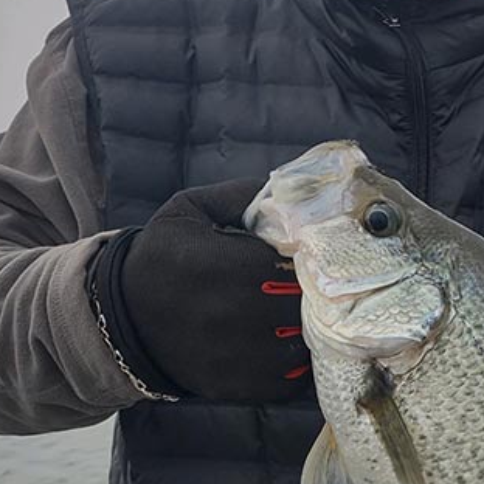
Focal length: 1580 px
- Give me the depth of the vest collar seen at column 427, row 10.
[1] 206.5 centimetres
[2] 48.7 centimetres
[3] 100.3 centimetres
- 3
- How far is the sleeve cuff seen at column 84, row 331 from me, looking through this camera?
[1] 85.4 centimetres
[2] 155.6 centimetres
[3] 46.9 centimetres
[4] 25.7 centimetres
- 1
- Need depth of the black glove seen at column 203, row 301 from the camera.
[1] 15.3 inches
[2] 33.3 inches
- 2
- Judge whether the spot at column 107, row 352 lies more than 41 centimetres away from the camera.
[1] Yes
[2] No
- 1
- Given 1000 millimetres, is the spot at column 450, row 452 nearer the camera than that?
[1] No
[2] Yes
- 2
